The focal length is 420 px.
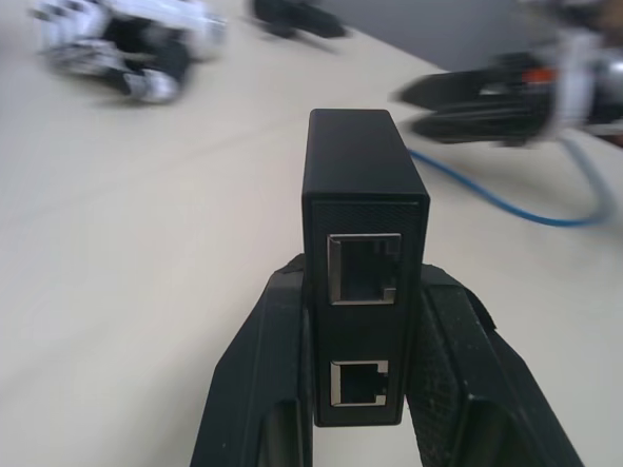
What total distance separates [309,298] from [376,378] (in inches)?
0.86

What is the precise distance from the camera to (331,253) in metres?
0.071

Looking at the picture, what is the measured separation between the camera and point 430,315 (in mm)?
70

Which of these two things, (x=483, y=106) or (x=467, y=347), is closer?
(x=467, y=347)

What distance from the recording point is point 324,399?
84 millimetres

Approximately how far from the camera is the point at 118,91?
13.10 inches

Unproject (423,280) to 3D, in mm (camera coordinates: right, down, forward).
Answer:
(21, 9, 79)

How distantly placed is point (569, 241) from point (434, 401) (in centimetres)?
31.4

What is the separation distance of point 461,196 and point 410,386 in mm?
280

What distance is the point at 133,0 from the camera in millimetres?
306

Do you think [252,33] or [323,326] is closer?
[323,326]

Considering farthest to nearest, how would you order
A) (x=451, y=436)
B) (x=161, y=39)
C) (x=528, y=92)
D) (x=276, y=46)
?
(x=276, y=46) → (x=161, y=39) → (x=528, y=92) → (x=451, y=436)

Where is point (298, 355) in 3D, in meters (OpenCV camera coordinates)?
(-0.002, 0.018, 0.063)

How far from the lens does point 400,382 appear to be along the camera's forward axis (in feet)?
0.264

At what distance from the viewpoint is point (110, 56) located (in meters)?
0.312

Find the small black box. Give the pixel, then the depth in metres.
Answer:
[363,246], 0.071 metres

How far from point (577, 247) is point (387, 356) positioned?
30.8 cm

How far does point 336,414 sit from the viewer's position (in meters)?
0.086
